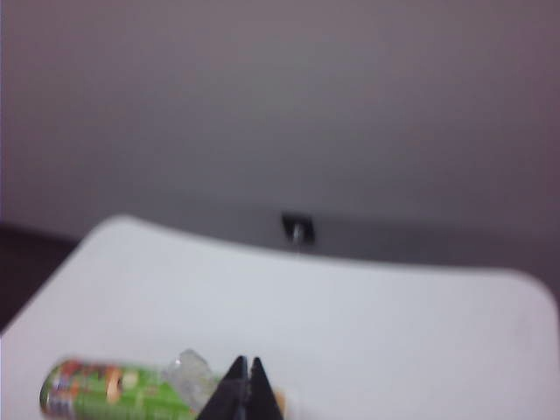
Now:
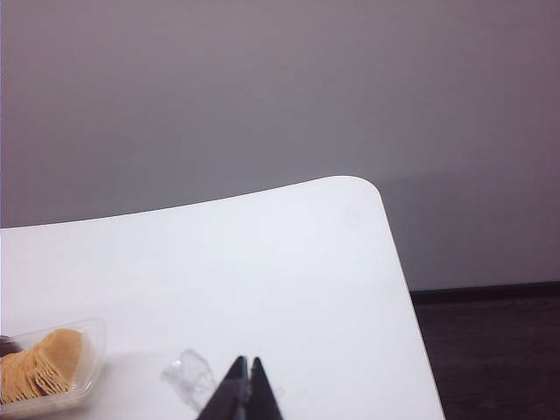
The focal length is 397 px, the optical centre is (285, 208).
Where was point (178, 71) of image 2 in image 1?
[367, 107]
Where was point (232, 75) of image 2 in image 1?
[418, 118]
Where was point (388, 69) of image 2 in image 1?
out of view
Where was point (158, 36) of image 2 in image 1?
[356, 76]
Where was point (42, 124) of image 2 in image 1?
[238, 131]
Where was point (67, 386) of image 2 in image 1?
out of view
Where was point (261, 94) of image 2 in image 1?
[444, 139]
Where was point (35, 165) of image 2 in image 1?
[225, 160]
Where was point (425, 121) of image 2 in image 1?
out of view
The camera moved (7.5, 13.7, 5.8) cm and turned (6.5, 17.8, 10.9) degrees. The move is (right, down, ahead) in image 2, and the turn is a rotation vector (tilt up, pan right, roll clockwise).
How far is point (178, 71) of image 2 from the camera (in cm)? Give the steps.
Match in image 1: (367, 107)
Lens distortion: small
Without the rotation = (367, 107) rotated by (-6.5, -17.8, -10.9) degrees = (227, 153)
Shift in y = 153 − 71 = 82 px
Pixels from centre = 153 − 208 = -55 px
Depth = (focal length × move down − pixels from centre × move ahead) / shift = (397 × 13.7 − (-55) × 5.8) / 82 = (5438.9 − (-319)) / 82 = 5757.9 / 82 = 70.2 cm
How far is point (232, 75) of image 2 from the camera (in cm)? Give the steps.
Match in image 1: (418, 118)
Lens distortion: small
Without the rotation = (418, 118) rotated by (-6.5, -17.8, -10.9) degrees = (276, 157)
Shift in y = 157 − 75 = 82 px
Pixels from centre = 157 − 208 = -51 px
Depth = (focal length × move down − pixels from centre × move ahead) / shift = (397 × 13.7 − (-51) × 5.8) / 82 = (5438.9 − (-295.8)) / 82 = 5734.7 / 82 = 69.9 cm
